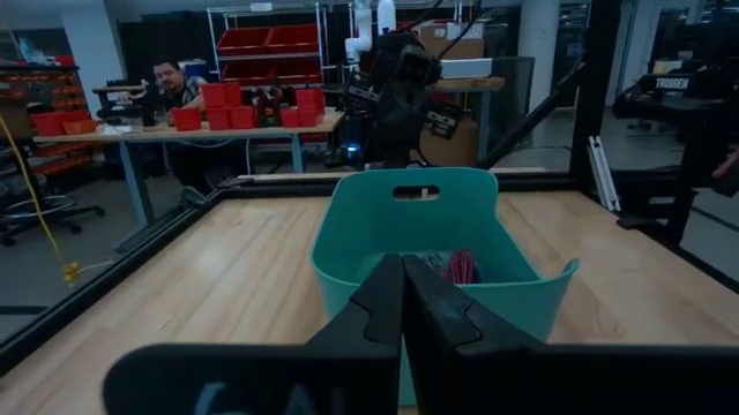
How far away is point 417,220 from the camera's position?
1.504ft

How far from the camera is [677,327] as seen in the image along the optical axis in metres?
0.36

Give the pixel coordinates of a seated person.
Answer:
[176,88]

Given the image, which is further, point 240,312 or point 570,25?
point 570,25

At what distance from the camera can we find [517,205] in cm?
68.0

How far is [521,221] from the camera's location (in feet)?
2.00

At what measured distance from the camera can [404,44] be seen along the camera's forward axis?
0.59m

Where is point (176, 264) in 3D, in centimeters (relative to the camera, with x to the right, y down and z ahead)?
(-27.6, 7.6, 52.4)

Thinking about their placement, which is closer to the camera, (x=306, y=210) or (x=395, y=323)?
(x=395, y=323)

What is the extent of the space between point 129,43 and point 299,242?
5394 millimetres

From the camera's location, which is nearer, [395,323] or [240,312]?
[395,323]

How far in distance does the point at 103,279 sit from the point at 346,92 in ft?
1.34

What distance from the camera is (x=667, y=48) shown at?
4.63 meters

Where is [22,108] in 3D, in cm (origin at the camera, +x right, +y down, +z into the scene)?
(-248.9, -72.8, 263.7)

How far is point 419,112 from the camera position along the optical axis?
0.54m

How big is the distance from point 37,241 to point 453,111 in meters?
3.46

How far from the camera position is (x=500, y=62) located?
2.92 meters

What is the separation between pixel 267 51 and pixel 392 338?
16.536ft
